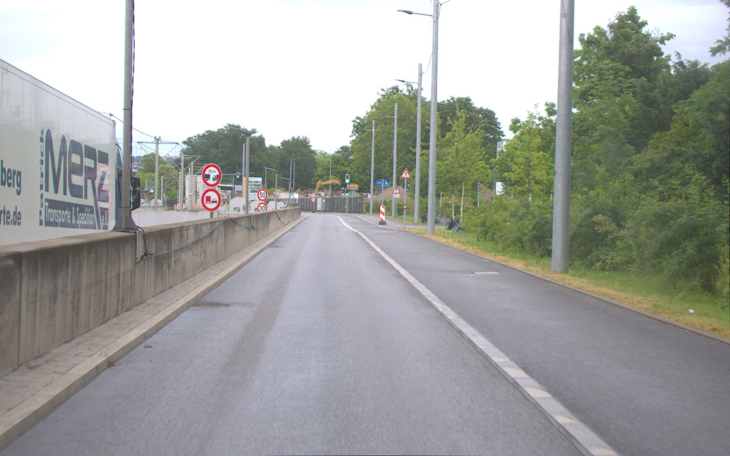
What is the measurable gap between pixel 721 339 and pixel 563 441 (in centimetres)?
569

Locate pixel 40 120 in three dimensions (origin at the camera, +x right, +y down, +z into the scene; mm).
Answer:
(-4597, -1466, 18608)

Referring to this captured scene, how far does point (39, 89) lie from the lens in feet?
61.2

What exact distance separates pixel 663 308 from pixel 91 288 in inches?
299

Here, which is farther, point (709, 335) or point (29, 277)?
point (709, 335)

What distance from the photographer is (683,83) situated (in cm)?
3662

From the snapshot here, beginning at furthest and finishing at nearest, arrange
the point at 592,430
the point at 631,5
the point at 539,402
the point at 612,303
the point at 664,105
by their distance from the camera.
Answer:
the point at 631,5, the point at 664,105, the point at 612,303, the point at 539,402, the point at 592,430

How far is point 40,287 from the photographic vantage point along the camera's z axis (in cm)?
1086

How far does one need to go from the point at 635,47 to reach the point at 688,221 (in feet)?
79.3

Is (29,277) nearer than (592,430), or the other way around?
(592,430)

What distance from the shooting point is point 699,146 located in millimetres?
32537

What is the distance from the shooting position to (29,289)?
1050 cm

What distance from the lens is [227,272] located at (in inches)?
934

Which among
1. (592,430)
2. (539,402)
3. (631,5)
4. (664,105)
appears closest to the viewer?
(592,430)

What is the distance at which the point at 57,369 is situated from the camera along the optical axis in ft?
34.1

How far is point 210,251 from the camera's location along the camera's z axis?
24.8 meters

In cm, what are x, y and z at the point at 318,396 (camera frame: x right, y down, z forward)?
(-34, 130, 982)

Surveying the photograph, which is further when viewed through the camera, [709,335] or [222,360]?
[709,335]

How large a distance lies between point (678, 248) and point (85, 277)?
12.6 meters

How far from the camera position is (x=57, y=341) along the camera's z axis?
38.1ft

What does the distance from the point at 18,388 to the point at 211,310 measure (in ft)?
25.1

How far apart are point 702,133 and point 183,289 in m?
19.1

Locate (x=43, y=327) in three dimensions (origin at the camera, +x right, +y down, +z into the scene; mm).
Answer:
(-2704, 879, 11056)
